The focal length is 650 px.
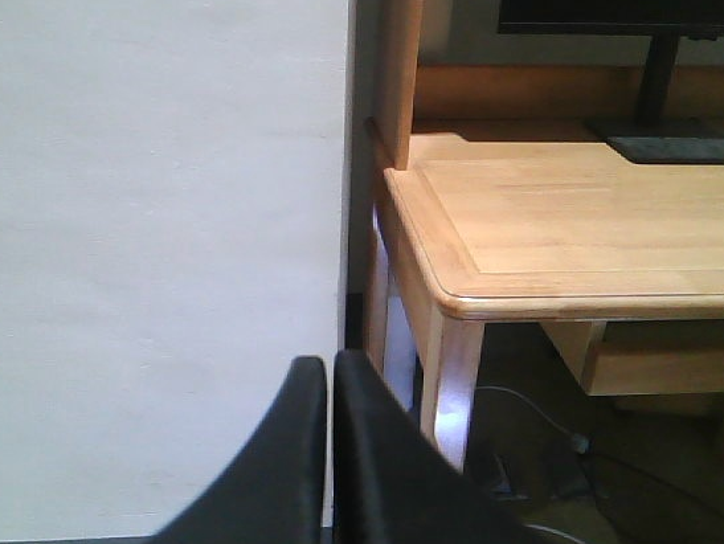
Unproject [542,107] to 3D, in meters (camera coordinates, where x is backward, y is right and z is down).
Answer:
(-1.012, 0.275, -0.252)

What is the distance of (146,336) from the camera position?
34.21 inches

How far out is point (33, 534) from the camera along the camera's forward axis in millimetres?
1008

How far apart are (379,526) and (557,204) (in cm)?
70.1

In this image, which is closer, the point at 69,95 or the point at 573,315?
the point at 573,315

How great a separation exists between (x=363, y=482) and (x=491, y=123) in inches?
38.01

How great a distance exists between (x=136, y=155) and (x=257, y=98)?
6.19 inches

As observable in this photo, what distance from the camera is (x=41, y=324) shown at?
2.764 ft

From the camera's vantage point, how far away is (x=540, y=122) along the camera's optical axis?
999 mm

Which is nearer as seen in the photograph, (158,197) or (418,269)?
(418,269)

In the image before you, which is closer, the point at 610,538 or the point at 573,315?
the point at 573,315

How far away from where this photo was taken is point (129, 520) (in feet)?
3.339

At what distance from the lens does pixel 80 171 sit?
29.53 inches

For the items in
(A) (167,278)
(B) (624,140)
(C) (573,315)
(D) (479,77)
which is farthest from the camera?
(D) (479,77)

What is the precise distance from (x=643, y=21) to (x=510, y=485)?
92.0 centimetres

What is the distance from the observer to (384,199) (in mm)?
808

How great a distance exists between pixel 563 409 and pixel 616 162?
85.9cm

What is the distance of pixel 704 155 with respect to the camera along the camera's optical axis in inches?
34.29

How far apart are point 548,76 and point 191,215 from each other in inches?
22.56

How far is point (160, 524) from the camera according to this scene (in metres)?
1.026

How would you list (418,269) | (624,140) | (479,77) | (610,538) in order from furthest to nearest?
1. (610,538)
2. (479,77)
3. (624,140)
4. (418,269)

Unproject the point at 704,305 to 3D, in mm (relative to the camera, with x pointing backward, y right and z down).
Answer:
(-572, 286, 27)

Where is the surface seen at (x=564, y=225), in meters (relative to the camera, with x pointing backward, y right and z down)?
(-0.681, 0.206, -0.048)
